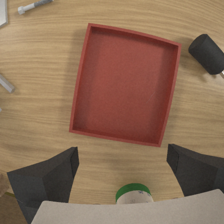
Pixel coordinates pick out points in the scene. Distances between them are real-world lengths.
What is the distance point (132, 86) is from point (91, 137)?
68mm

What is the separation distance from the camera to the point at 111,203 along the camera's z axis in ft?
0.584

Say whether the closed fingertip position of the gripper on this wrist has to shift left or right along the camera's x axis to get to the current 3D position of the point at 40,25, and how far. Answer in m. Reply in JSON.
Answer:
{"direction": "left", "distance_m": 0.089}

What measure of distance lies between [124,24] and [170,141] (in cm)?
13.7

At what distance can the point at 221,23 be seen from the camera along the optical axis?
0.140 metres

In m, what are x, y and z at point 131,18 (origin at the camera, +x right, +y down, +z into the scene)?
(0.020, -0.098, 0.141)

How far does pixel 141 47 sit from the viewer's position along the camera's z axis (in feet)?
0.472

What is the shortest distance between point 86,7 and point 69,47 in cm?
4.8

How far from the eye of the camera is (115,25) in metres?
0.142

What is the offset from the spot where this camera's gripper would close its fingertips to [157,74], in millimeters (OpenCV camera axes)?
(36, -76, 15)

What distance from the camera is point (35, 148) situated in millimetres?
164

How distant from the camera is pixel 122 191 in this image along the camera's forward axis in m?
0.165

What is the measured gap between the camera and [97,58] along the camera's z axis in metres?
0.145

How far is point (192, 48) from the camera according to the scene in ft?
0.427

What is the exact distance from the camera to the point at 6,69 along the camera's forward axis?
147 mm

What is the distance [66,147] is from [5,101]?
0.092 meters

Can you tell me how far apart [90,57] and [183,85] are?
0.101 m

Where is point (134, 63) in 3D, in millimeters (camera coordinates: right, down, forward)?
(22, -47, 147)

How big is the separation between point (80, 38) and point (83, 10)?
0.033 m

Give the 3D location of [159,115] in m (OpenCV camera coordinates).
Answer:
(0.050, 0.004, 0.156)
